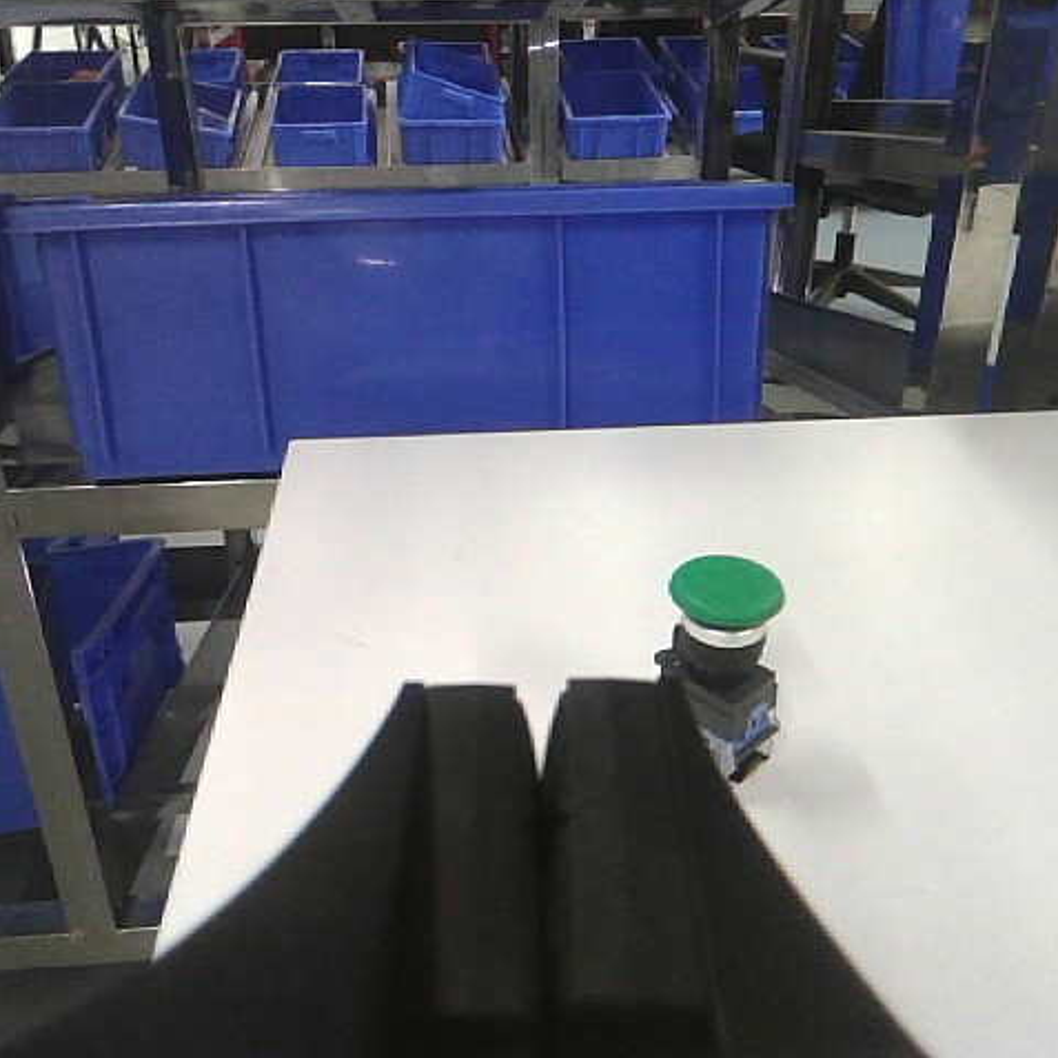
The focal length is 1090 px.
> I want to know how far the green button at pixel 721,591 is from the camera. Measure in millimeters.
~352 mm
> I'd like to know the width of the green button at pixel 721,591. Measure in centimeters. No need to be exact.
~4 cm
